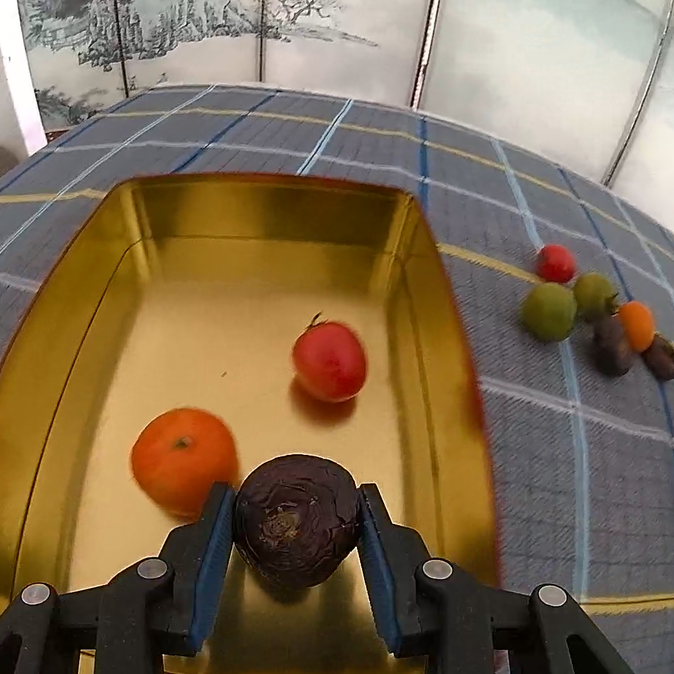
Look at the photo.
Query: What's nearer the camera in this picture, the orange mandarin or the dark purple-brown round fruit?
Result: the dark purple-brown round fruit
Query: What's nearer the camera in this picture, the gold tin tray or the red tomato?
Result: the red tomato
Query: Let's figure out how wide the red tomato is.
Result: ~3.3cm
